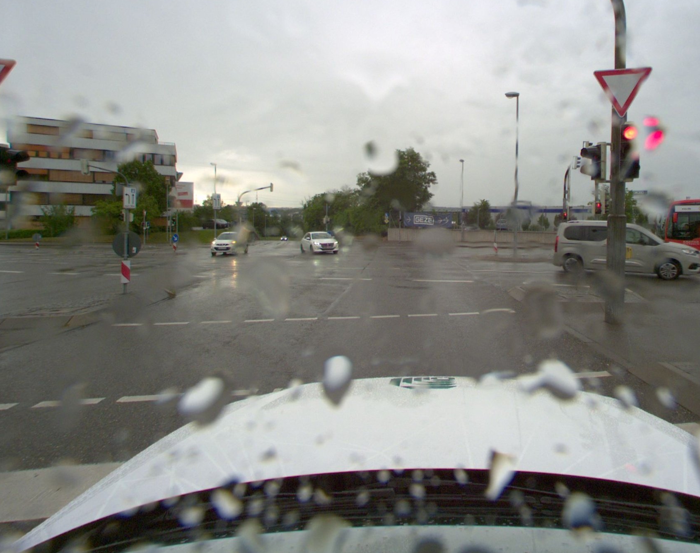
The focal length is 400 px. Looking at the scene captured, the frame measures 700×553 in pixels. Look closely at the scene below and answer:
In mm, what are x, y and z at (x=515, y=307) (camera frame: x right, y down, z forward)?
(3129, 589, 7255)

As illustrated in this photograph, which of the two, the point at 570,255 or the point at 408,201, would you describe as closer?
the point at 570,255

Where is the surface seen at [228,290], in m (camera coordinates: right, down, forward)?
(-2.92, 0.31, 10.82)

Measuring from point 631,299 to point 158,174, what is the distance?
63.6 m

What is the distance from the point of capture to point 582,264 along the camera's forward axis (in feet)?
40.7

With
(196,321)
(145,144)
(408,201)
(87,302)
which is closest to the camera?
(196,321)

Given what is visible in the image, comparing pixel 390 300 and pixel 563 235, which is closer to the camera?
pixel 390 300

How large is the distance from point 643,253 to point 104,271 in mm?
14331

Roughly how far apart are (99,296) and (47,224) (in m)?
57.9

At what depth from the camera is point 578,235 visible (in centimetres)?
1242

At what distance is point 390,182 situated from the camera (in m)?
48.6

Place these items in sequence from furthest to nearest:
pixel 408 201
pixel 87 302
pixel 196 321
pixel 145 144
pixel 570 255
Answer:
1. pixel 145 144
2. pixel 408 201
3. pixel 570 255
4. pixel 87 302
5. pixel 196 321

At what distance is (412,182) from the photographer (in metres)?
46.7

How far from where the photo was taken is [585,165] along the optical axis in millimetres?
5726

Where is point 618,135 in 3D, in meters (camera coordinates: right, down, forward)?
(4.09, -2.09, 5.34)

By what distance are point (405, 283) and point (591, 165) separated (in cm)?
612

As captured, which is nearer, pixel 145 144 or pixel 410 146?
pixel 410 146

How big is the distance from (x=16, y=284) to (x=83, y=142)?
2274 inches

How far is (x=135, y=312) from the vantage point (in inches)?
391

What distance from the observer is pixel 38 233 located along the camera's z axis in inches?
2309

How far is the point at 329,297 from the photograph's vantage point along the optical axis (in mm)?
9246

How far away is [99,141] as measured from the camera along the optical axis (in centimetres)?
6261

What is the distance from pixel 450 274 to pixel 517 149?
359 inches
